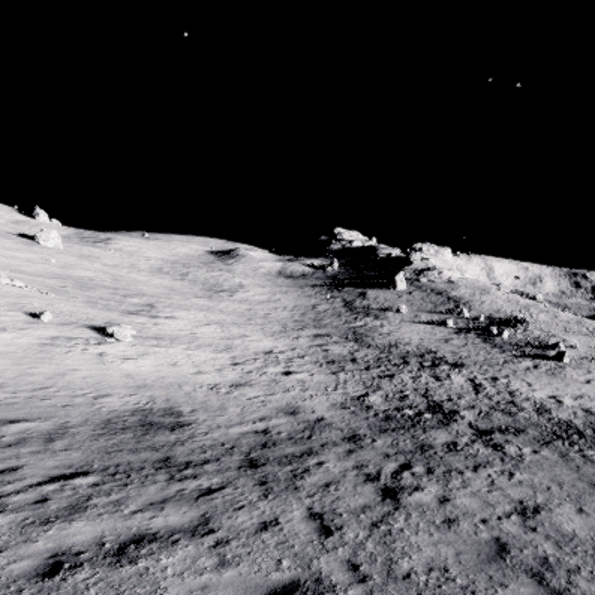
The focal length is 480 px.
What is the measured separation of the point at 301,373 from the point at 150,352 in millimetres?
8054

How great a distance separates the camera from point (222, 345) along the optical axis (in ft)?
108

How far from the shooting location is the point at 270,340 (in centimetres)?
3839

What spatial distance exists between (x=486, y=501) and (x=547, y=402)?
1684 centimetres

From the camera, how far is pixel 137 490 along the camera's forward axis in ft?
32.4

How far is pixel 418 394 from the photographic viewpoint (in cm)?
2411

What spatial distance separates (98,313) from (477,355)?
28.8 m

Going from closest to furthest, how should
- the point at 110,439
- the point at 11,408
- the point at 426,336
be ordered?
the point at 110,439, the point at 11,408, the point at 426,336

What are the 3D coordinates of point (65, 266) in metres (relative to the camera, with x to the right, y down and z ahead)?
(-24.37, -2.89, 56.34)

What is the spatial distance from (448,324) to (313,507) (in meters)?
51.0

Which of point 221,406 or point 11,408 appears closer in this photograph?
point 11,408

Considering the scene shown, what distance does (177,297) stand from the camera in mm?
56041

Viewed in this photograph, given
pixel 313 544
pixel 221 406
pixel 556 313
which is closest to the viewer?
pixel 313 544

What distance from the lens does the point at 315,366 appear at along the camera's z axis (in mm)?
29932

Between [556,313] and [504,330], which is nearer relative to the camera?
[504,330]

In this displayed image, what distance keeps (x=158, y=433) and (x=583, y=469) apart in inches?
506

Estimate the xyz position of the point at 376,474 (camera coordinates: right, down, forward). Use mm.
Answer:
(2065, 4590, 11796)

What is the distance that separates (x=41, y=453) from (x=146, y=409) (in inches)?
219

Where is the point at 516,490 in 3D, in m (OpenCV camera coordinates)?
(5.45, 4.85, 10.92)

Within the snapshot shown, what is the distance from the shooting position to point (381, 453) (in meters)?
13.9

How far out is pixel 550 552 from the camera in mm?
7580

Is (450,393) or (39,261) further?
(39,261)

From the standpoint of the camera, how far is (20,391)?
56.7 ft
